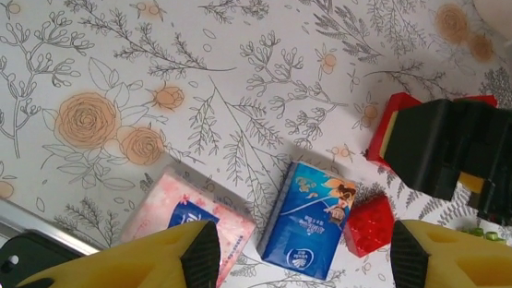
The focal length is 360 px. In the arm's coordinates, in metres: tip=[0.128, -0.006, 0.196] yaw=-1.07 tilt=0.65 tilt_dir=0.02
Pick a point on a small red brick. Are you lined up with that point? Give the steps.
Small red brick: at (371, 222)
Where the gripper would land if lowered vertically: (221, 179)
Offset right in the picture ≈ 0.116 m
Offset up in the picture ≈ -0.038 m
Picture right, in the arm's axes = (cos(yaw), sin(yaw)) = (cos(-1.07), sin(-1.07)) = (0.480, -0.877)
Picture up, in the arm's axes = (-sin(yaw), cos(yaw)) = (0.877, 0.480)
Move = offset right × picture right + offset up × picture up = 0.116 × (0.480, -0.877) + (-0.038) × (0.877, 0.480) = (0.022, -0.120) m
New position = tip + move = (0.128, -0.006) + (0.022, -0.120) = (0.150, -0.126) m
Distance to move = √(0.022² + (-0.120)²) = 0.122 m
Lined up (within 0.02 m)? 0.122 ≥ 0.02, so no
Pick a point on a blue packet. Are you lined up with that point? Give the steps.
Blue packet: at (307, 220)
Where the gripper would land if lowered vertically: (221, 179)
Offset right in the picture ≈ 0.059 m
Offset up in the picture ≈ -0.030 m
Picture right, in the arm's axes = (cos(yaw), sin(yaw)) = (cos(-1.07), sin(-1.07)) = (0.480, -0.877)
Picture up, in the arm's axes = (-sin(yaw), cos(yaw)) = (0.877, 0.480)
Move = offset right × picture right + offset up × picture up = 0.059 × (0.480, -0.877) + (-0.030) × (0.877, 0.480) = (0.002, -0.066) m
New position = tip + move = (0.128, -0.006) + (0.002, -0.066) = (0.130, -0.072) m
Distance to move = √(0.002² + (-0.066)²) = 0.066 m
Lined up (within 0.02 m)? 0.066 ≥ 0.02, so no
